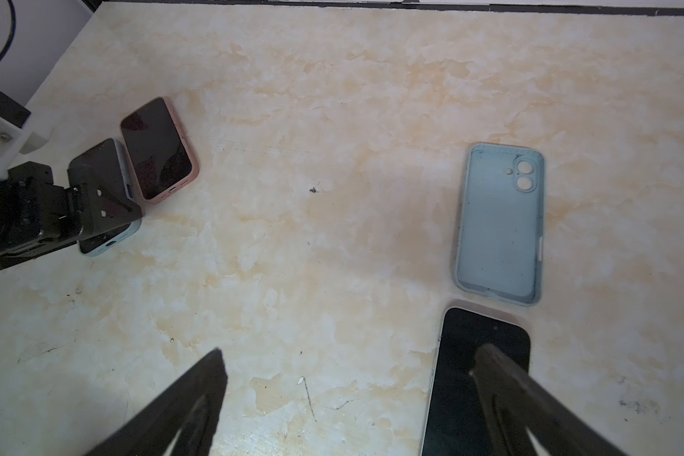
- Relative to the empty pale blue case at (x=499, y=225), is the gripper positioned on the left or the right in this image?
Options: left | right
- left
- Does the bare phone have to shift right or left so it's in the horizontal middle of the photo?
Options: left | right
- left
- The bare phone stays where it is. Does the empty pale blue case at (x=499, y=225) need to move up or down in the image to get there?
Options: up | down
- down
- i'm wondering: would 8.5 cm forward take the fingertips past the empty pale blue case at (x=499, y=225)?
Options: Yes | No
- No
